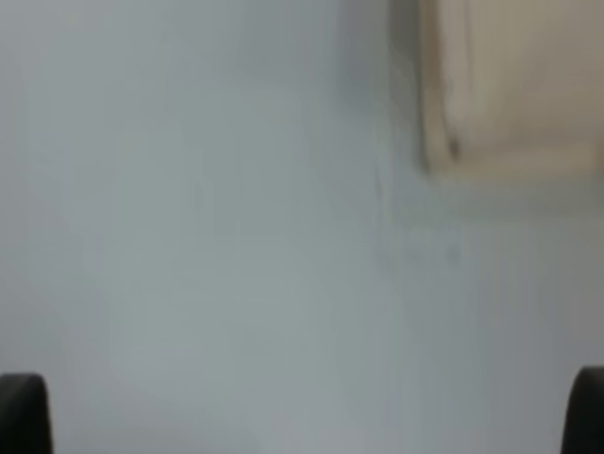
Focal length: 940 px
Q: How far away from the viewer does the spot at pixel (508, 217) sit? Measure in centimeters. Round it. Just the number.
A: 36
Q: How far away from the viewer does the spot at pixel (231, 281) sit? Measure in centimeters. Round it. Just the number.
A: 36
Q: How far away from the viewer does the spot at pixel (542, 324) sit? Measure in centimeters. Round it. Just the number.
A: 36
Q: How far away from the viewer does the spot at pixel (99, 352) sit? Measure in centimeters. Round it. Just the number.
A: 35
